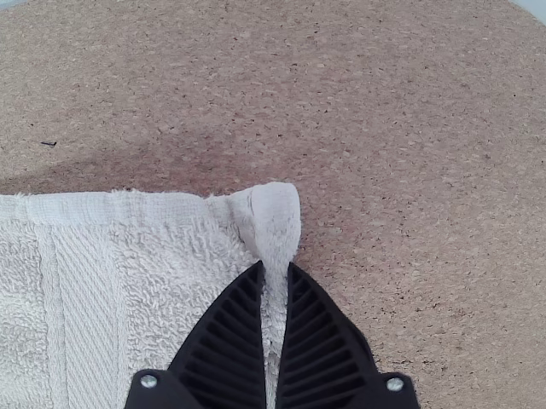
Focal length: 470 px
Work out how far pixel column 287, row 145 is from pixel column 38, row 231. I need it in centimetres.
As the crow flies, pixel column 287, row 145 to pixel column 38, row 231 is 7.9cm.
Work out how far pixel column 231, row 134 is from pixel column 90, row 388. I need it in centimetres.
As the crow flies, pixel column 231, row 134 to pixel column 90, row 388 is 9.0cm.
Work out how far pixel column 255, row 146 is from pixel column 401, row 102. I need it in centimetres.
As the crow flies, pixel column 255, row 146 to pixel column 401, row 102 is 4.4cm.
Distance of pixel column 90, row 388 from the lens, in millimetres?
Pixel column 90, row 388 sits 127mm from the camera.
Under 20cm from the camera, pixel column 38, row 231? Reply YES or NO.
YES.
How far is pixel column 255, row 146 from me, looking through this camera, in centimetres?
Pixel column 255, row 146 lies at roughly 12.8cm from the camera.
